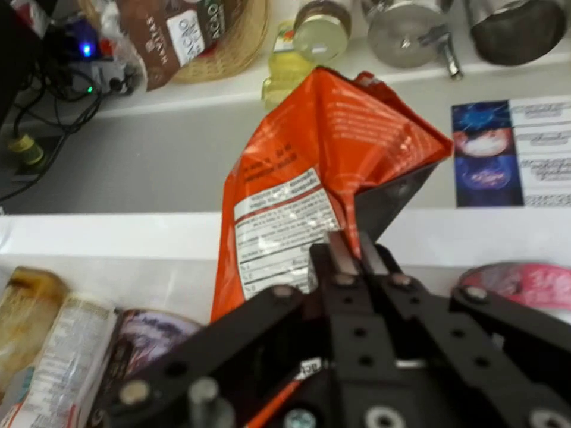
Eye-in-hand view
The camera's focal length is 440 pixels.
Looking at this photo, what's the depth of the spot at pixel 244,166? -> about 18.1 cm
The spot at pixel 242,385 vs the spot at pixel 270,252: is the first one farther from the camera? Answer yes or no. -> no
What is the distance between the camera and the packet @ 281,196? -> about 17.2 cm
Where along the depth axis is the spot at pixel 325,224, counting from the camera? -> about 16.4 cm
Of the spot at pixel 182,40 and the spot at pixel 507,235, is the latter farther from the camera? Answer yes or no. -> no
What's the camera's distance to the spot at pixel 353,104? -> about 16.6 cm
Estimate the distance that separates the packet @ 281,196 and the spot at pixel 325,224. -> about 2.1 cm
